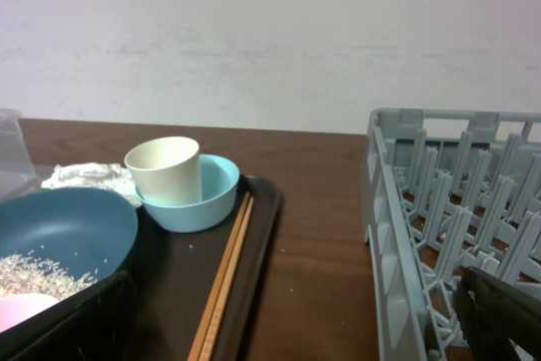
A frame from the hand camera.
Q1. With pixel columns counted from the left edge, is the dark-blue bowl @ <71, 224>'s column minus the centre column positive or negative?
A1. Negative

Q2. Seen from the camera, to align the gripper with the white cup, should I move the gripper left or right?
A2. Left

